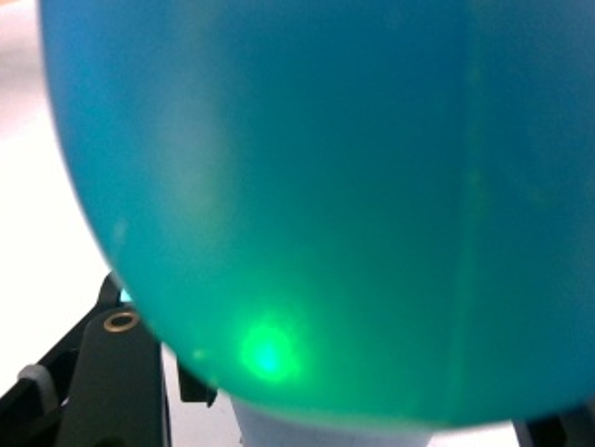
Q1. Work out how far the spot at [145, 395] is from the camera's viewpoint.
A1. around 6.2 cm

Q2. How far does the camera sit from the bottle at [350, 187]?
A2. around 4.8 cm

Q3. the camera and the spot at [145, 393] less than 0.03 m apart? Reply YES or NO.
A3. NO

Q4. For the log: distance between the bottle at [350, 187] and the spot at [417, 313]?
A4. around 1.9 cm

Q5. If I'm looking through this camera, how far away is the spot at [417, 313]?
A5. around 5.3 cm

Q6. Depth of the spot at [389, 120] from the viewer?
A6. around 4.6 cm

